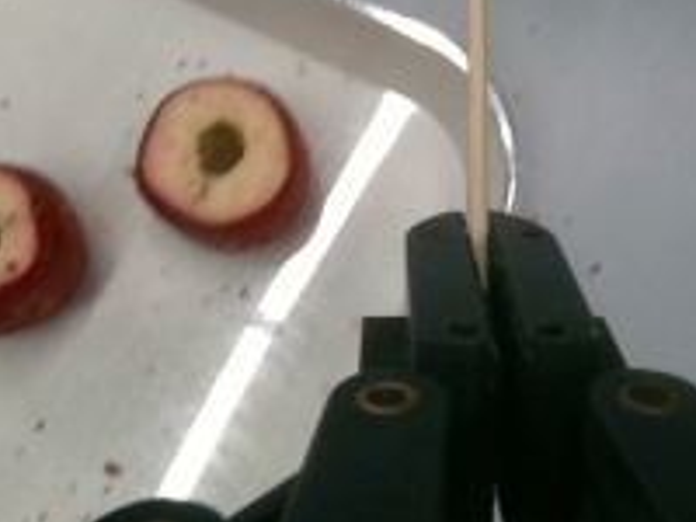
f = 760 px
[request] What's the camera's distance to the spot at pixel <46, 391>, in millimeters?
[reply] 146mm.
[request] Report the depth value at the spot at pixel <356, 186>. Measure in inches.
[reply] 5.8in.
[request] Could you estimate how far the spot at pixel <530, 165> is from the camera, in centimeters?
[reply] 14.9cm.
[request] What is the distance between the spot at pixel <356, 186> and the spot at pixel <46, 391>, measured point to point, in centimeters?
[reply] 7.0cm.
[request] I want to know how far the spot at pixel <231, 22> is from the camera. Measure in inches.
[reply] 6.2in.
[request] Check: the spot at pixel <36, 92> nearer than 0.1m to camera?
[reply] No.
